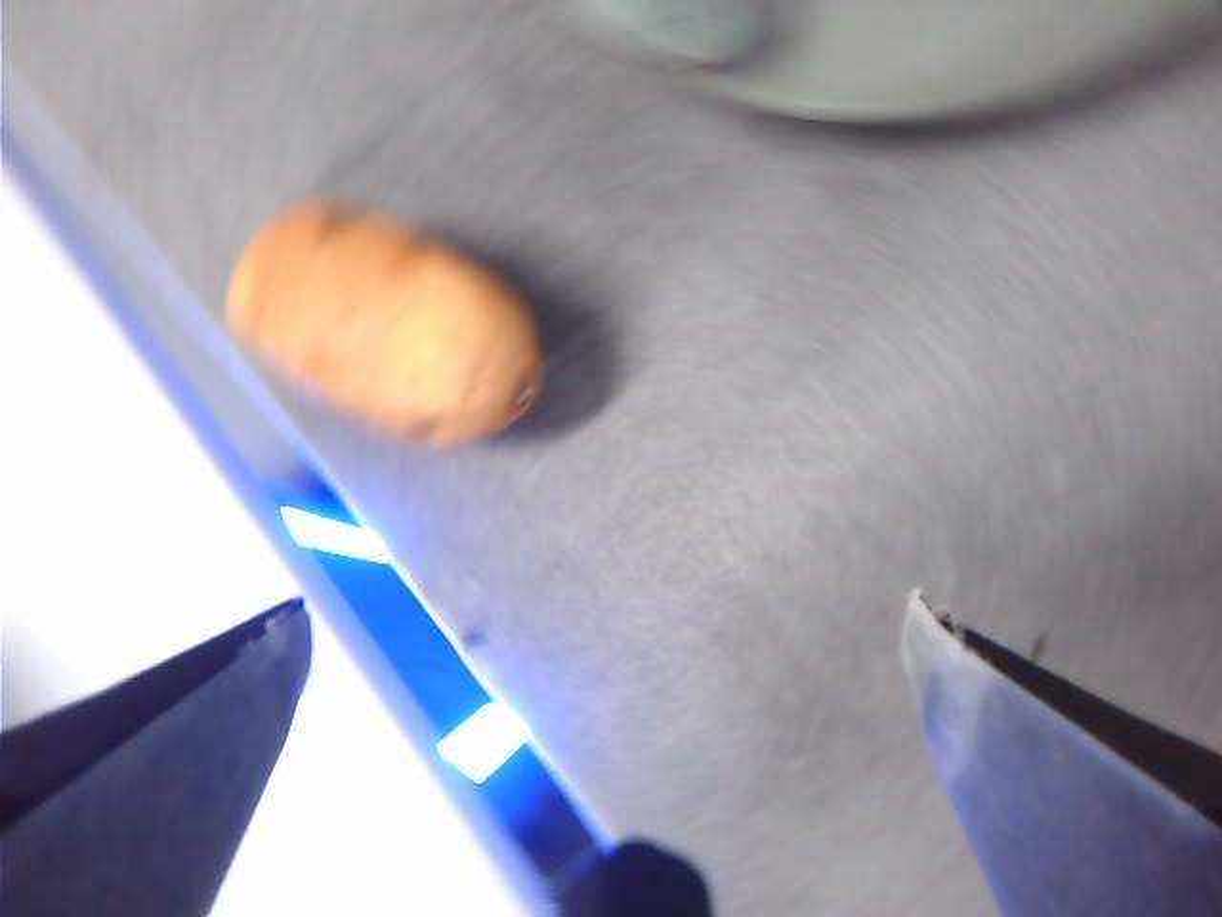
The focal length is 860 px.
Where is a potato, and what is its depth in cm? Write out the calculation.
Pixel: (382, 325)
Opposite edges: (241, 251), (533, 397)
Size in the image = √((533 - 241)² + (397 - 251)²) = 326 px
True size ≈ 9.4 cm
Depth = focal length × true size / size in the image = 860 × 9.4 / 326 = 24.8 cm
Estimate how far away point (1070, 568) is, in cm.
24.2
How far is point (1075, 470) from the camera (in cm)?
24.4
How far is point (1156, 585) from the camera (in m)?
0.238
